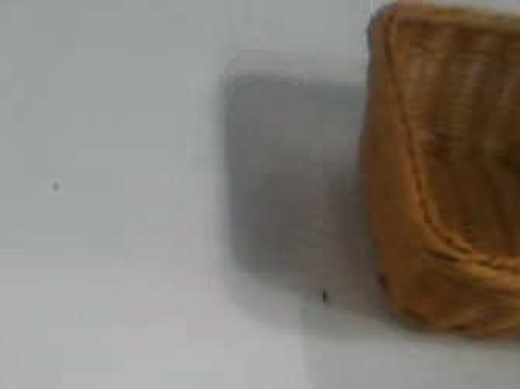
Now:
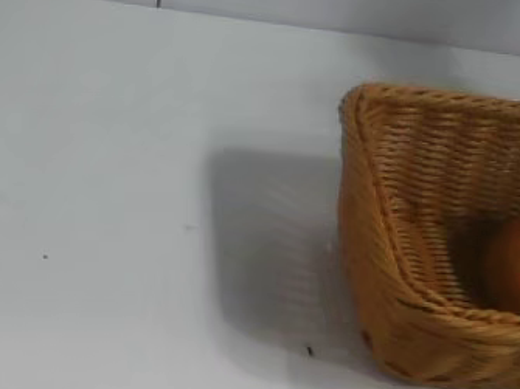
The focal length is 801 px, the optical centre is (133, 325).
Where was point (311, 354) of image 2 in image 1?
[325, 299]
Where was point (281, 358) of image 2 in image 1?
[293, 302]
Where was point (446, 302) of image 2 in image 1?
[471, 250]
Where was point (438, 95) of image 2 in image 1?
[475, 15]
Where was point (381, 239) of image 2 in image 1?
[405, 180]
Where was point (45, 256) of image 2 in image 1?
[48, 190]
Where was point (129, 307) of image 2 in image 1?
[135, 246]
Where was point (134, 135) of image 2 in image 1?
[143, 56]
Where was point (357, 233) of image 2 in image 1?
[380, 170]
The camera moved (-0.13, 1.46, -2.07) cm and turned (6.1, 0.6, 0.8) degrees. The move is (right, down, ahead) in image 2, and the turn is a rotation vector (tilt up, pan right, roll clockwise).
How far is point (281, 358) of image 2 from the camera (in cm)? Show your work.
Same point in image 1: (293, 302)
Lens distortion: small
With the camera's turn undone = (293, 302) rotated by (-6.1, -0.6, -0.8) degrees = (285, 385)
Parallax in y = 385 - 358 = 27 px
Pixels from centre = 385 - 325 = 60 px
Depth = (focal length * move down - pixels from centre * move ahead) / parallax = (801 * 1.46 - 60 * (-2.07)) / 27 = (1169.46 - (-124.2)) / 27 = 1293.66 / 27 = 47.9 cm
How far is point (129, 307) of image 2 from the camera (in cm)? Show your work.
Same point in image 1: (135, 246)
Lens distortion: small
With the camera's turn undone = (135, 246) rotated by (-6.1, -0.6, -0.8) degrees = (126, 332)
Parallax in y = 332 - 307 = 25 px
Pixels from centre = 332 - 325 = 7 px
Depth = (focal length * move down - pixels from centre * move ahead) / parallax = (801 * 1.46 - 7 * (-2.07)) / 25 = (1169.46 - (-14.49)) / 25 = 1183.95 / 25 = 47.4 cm
